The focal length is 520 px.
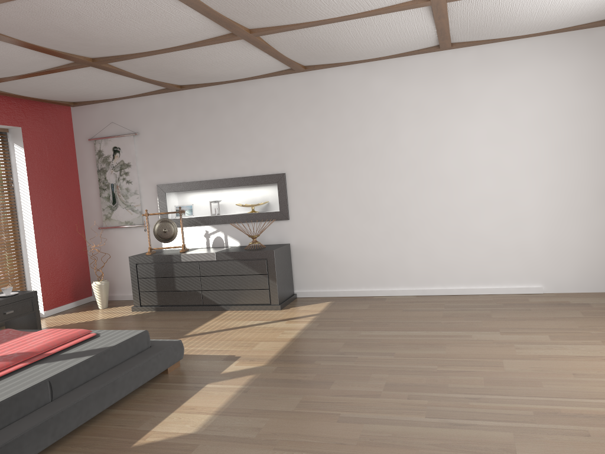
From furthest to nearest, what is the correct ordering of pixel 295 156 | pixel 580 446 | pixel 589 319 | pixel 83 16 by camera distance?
pixel 295 156
pixel 589 319
pixel 83 16
pixel 580 446

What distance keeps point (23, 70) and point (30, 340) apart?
231 centimetres

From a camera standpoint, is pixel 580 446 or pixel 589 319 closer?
pixel 580 446

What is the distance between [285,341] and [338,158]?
2169mm

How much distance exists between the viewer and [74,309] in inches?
242

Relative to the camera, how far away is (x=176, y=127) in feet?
19.8

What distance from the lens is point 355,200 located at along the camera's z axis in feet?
18.0

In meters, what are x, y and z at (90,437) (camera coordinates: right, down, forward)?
(-1.11, 1.10, 2.74)

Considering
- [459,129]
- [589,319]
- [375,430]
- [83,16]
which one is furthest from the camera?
[459,129]

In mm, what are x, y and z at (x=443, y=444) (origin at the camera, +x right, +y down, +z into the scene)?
(635, 981, 2360)

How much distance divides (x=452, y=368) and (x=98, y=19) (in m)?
3.07

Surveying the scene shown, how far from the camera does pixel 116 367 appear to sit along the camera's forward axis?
3.26 m

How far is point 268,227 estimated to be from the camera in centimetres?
580

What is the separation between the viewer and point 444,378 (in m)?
3.13

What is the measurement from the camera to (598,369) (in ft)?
10.1

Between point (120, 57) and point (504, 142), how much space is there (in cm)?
353

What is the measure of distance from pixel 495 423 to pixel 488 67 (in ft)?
11.8

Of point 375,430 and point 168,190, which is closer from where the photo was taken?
point 375,430

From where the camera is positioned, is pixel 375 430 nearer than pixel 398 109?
Yes

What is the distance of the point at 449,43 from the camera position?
183 inches

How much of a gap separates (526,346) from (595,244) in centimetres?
186

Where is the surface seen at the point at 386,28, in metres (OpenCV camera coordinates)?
(0.64, -1.50, 3.96)

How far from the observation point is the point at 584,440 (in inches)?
90.4
